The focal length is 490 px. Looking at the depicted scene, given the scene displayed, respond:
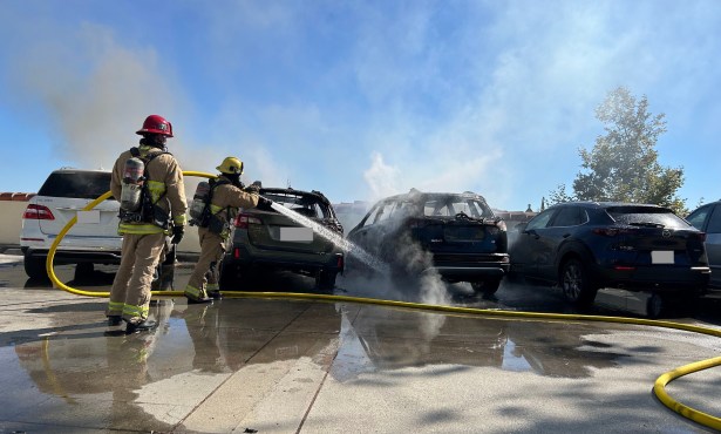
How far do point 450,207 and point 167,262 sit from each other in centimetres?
421

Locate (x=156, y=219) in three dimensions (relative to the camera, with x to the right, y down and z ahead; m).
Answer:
(-1.80, 0.03, 4.30)

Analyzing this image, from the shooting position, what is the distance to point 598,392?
3.17 meters

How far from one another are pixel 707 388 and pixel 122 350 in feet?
13.8

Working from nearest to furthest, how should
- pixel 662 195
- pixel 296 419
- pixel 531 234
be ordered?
pixel 296 419, pixel 531 234, pixel 662 195

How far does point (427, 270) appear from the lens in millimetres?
6156

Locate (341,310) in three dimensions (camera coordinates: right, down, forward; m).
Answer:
(-0.22, 1.08, 5.69)

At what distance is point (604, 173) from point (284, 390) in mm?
17558

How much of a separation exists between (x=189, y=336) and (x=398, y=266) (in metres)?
3.01

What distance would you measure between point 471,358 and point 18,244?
12.1 m

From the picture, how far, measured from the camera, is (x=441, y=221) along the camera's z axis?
629 centimetres

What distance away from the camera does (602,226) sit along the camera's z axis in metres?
6.09

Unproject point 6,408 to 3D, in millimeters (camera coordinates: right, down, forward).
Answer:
(-1901, 1029, 2625)

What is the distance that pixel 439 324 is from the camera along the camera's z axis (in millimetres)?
5105

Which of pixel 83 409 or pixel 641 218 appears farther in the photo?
pixel 641 218

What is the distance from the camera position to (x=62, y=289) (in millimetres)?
5793

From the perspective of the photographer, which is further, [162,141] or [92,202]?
[92,202]

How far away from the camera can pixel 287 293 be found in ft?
20.0

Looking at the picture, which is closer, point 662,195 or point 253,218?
point 253,218

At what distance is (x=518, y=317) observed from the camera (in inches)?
215

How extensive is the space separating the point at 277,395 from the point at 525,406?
1468 mm

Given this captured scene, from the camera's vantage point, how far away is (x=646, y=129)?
1766cm

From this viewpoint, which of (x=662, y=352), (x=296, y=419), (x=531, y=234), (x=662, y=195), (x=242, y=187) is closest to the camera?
(x=296, y=419)
